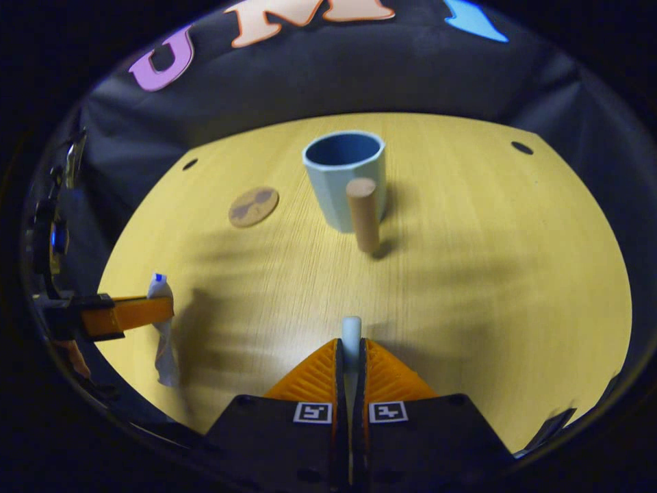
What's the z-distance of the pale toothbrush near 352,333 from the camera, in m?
roughly 0.128 m
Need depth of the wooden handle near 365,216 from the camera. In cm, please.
roughly 16.4 cm
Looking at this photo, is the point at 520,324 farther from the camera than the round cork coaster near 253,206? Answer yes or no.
no
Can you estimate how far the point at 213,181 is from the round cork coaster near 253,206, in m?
roughly 0.174 m
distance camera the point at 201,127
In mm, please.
roughly 495 mm
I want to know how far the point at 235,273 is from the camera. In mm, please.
roughly 246 mm
